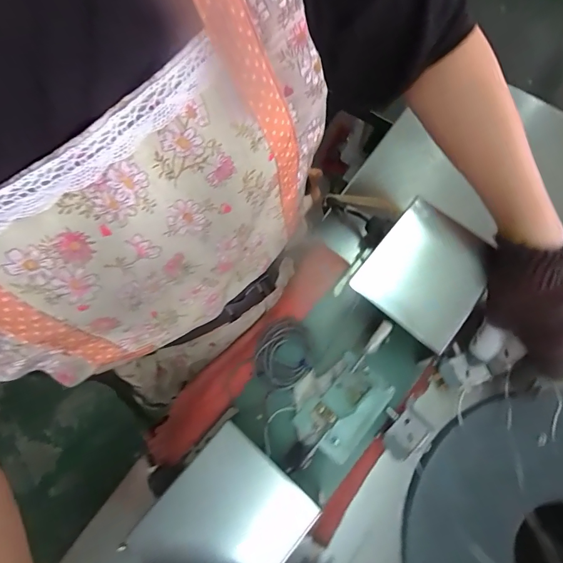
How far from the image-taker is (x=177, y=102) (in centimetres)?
19.5

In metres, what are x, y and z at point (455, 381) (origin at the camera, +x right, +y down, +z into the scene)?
(0.185, 0.106, 0.401)

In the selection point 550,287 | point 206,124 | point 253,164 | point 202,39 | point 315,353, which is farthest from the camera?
point 315,353

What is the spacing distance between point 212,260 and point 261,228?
5.7 cm

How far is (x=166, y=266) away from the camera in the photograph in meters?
0.245

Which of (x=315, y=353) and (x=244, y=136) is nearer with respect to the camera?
(x=244, y=136)

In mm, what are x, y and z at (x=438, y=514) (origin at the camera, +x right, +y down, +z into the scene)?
(162, 240, 394)

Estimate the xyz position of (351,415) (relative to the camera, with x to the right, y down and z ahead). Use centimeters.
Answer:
(7.1, 13.2, 38.0)

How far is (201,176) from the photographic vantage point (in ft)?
0.742

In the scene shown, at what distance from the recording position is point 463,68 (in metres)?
0.317

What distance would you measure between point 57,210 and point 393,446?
0.358 meters

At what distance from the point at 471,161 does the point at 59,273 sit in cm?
34.0

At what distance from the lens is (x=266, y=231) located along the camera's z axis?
31.3 centimetres

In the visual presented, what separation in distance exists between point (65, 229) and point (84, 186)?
1.06 inches

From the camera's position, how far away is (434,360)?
1.378 feet

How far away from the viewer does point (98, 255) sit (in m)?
0.216

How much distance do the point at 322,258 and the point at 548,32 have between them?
75.9cm

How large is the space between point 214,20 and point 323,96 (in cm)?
8.1

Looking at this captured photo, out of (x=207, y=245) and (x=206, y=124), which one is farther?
(x=207, y=245)

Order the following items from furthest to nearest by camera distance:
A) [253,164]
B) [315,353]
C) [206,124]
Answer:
[315,353] → [253,164] → [206,124]

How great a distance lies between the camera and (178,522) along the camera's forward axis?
0.322 m

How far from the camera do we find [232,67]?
0.203 metres

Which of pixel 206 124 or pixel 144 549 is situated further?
pixel 144 549
